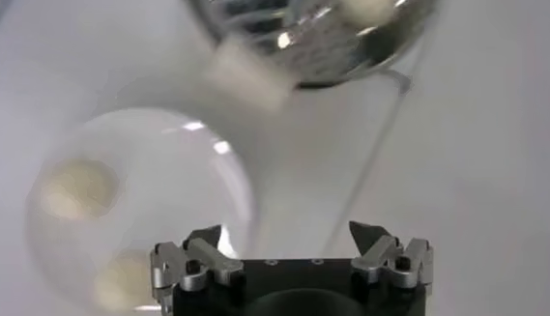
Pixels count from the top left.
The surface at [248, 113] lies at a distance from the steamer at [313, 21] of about 186 millimetres.
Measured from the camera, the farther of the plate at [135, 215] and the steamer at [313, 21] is the plate.
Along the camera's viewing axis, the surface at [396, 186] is 623 millimetres out.
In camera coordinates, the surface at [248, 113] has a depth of 526 millimetres.
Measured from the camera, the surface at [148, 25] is 469 millimetres away.
